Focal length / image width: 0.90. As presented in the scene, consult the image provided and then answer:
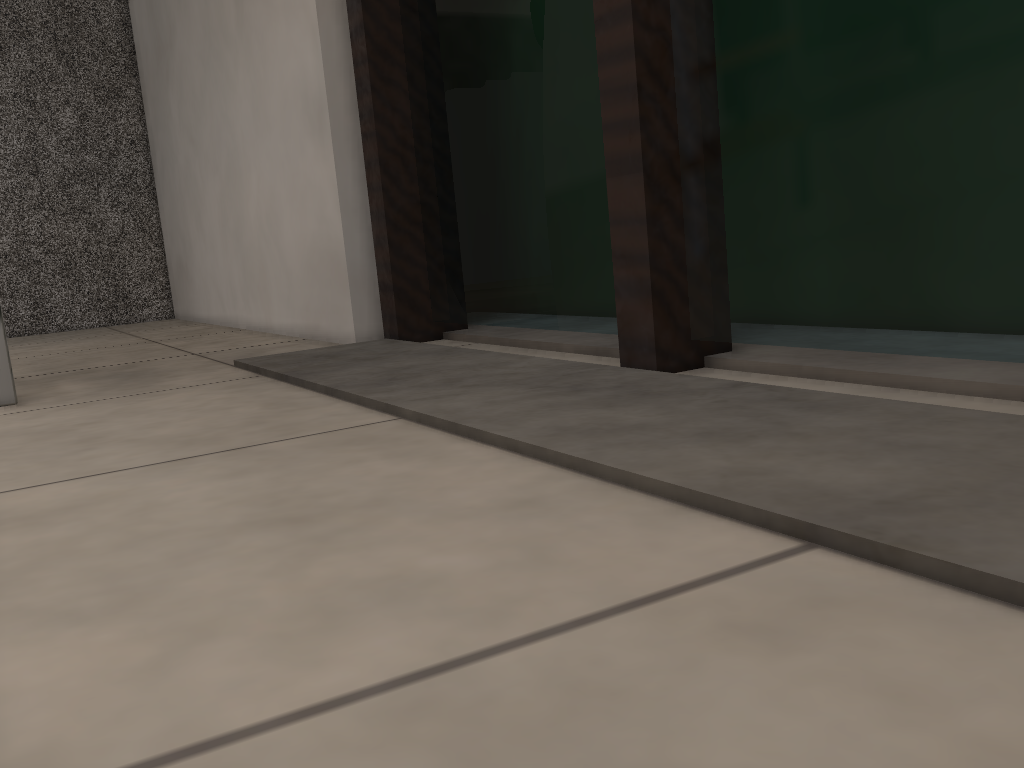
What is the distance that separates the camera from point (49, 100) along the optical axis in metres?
3.600

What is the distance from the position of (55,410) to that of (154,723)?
116.0 centimetres

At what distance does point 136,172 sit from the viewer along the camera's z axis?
377.5 centimetres

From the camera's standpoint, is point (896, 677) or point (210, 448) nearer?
point (896, 677)

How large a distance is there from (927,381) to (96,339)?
273.4cm

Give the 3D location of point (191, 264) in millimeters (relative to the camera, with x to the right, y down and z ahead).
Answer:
(-1176, -438, 3415)

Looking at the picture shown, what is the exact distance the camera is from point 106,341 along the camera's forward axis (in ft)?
9.454

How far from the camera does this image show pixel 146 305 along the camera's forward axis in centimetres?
383.8

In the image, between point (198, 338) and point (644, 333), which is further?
point (198, 338)

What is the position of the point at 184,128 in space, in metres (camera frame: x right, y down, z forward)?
(-1.111, -0.867, 3.157)

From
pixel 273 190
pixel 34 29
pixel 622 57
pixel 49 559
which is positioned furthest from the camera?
pixel 34 29

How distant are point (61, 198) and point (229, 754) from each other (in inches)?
148.70

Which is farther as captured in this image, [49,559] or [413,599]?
[49,559]

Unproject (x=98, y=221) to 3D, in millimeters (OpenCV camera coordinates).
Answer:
(-1654, -650, 3722)

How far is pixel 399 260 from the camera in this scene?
189.2cm

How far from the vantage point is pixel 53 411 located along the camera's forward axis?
1.411 meters

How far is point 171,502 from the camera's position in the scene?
784 mm

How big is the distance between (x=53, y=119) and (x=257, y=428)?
310.9cm

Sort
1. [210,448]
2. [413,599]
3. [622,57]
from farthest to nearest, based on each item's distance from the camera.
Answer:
[622,57] → [210,448] → [413,599]

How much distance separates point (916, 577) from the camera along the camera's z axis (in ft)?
1.576

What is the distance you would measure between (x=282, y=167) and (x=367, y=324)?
531 millimetres

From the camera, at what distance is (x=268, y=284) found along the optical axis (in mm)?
2529

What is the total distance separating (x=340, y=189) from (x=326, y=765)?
1705 mm
